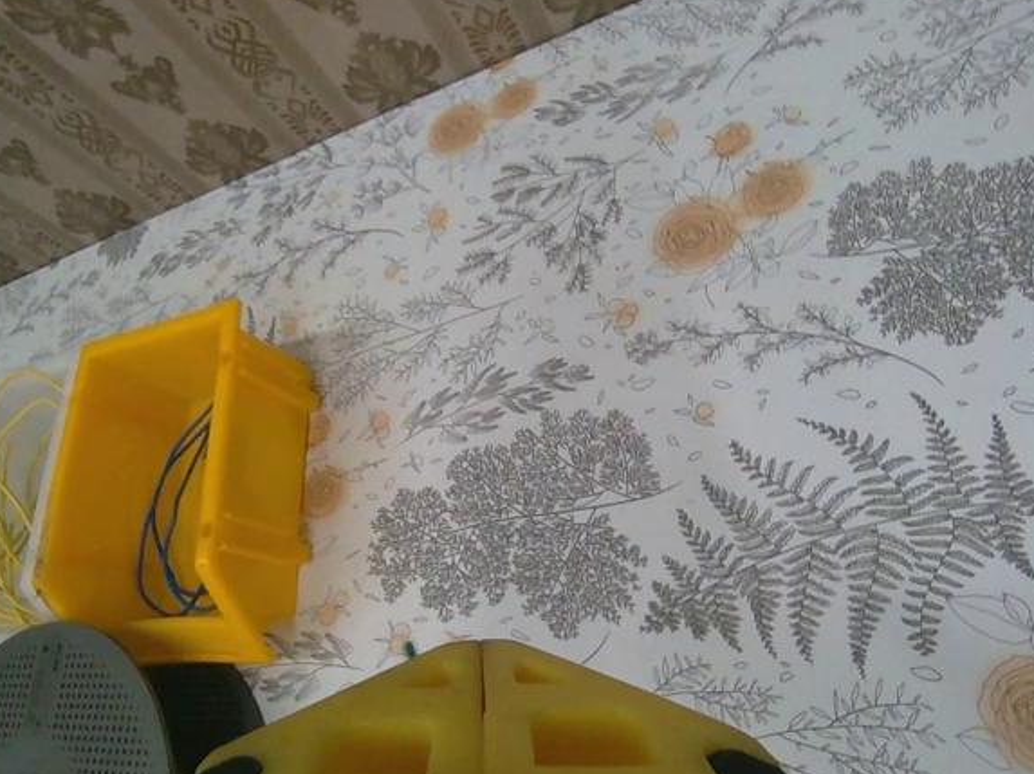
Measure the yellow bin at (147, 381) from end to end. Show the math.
Actual span ≈ 18.8 cm
Endpoints: (154, 661), (218, 306)
Apparent span = √((218 - 154)² + (661 - 306)²) = 361 px
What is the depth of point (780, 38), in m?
0.365
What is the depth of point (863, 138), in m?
0.327
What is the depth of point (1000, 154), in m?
0.298
